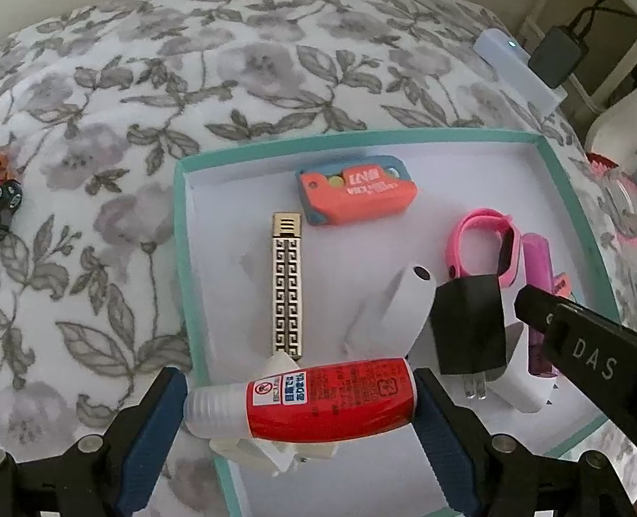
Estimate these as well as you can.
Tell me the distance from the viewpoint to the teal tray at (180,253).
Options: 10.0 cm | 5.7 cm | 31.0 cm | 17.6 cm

17.6 cm

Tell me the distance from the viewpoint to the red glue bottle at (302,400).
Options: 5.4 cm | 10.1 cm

10.1 cm

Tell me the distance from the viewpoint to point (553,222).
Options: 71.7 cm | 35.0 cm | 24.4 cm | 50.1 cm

24.4 cm

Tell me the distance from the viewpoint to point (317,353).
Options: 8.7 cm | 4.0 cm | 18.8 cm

18.8 cm

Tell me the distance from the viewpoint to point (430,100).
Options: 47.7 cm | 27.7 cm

27.7 cm

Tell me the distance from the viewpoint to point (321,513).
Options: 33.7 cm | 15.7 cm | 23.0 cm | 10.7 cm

15.7 cm

